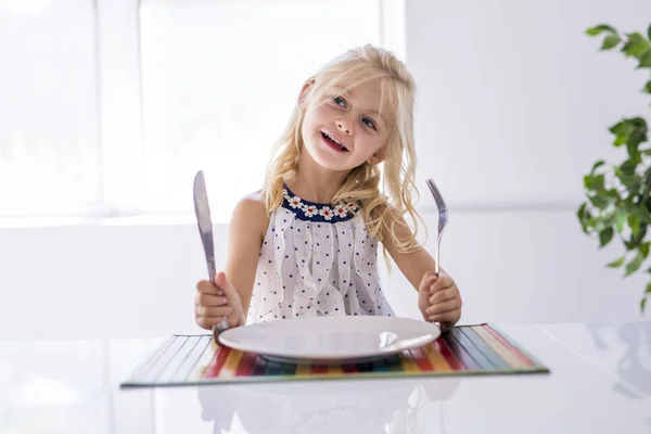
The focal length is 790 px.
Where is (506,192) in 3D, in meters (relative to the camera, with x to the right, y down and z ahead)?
(0.57, -0.08, 2.49)

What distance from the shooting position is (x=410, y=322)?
0.95 metres

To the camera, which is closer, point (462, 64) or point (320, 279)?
point (320, 279)

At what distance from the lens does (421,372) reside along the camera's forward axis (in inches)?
30.1

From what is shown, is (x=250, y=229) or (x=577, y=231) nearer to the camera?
(x=250, y=229)

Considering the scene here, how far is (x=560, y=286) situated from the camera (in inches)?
96.8

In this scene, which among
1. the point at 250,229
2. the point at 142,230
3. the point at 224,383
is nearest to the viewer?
the point at 224,383

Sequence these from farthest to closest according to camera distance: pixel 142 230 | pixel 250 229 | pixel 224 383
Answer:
pixel 142 230, pixel 250 229, pixel 224 383

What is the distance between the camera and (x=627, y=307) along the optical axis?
2.46 m

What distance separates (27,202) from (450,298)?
2.11m

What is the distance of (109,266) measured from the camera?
96.9 inches

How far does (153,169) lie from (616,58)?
1596 mm

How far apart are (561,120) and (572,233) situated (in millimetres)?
354

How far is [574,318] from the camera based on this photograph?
245cm

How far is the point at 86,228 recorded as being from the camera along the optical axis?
8.09ft

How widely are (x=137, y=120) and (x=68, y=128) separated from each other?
9.9 inches

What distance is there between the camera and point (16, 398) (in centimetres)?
74

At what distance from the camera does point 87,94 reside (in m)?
2.76

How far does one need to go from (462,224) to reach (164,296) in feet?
3.11

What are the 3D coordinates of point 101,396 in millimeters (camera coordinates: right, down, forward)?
(-207, 166, 732)

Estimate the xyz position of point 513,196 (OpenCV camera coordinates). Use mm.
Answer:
(591, -63, 2484)

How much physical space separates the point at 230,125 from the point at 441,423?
2.28 m
